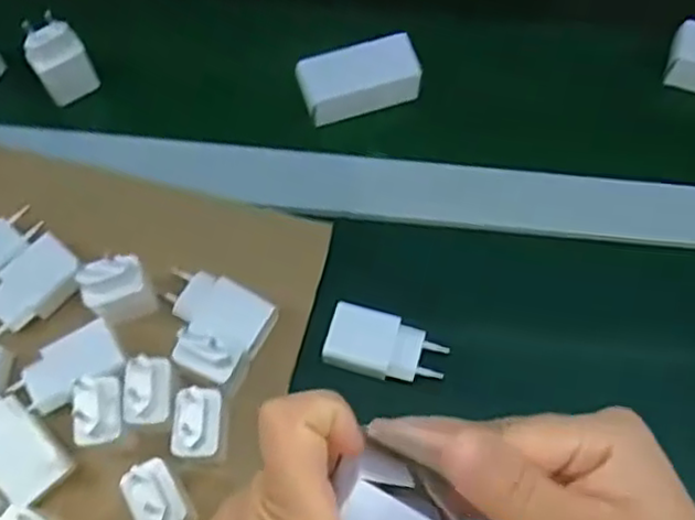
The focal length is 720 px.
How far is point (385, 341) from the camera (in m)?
0.47
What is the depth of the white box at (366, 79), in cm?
57.7
